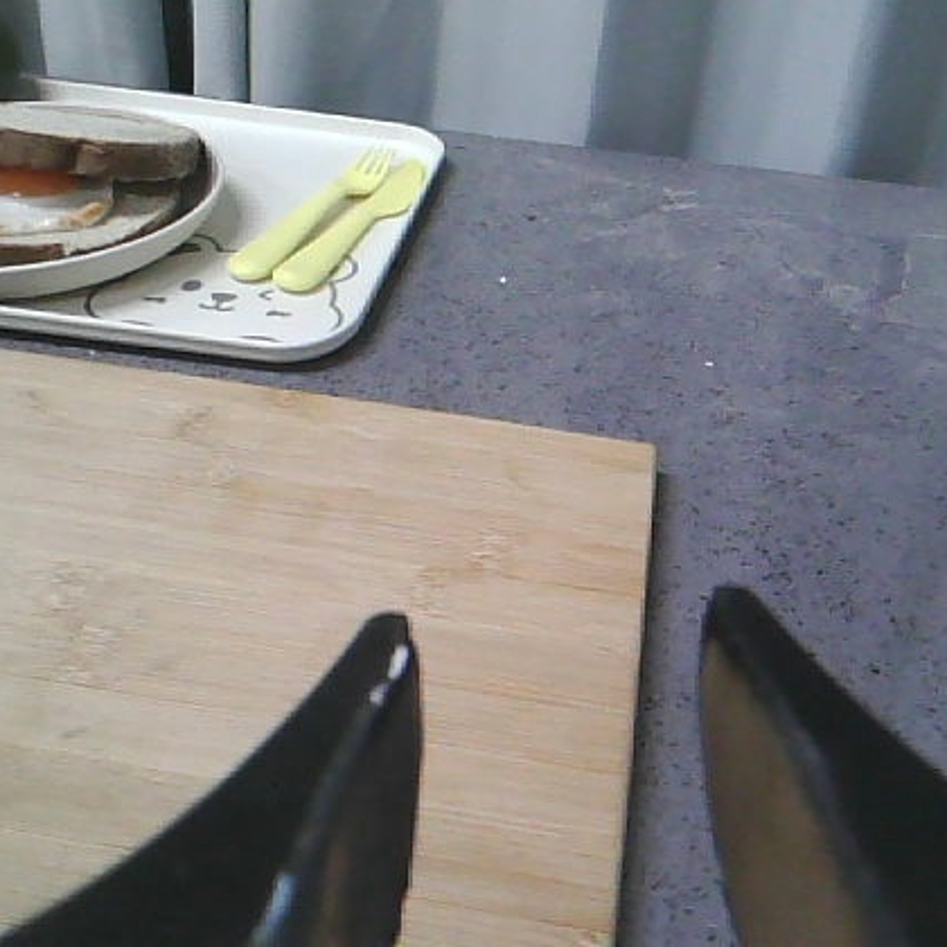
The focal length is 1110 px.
> What is the remaining forward travel for the fingers to reach the wooden cutting board at (x=219, y=587)?
[A] 26.3 inches
[B] 4.4 inches
[C] 14.5 inches
[D] 8.0 inches
[D]
> Sideways distance, fingertips to the wooden cutting board at (x=219, y=587)?
[A] left by 4.2 inches
[B] right by 4.2 inches
[A]
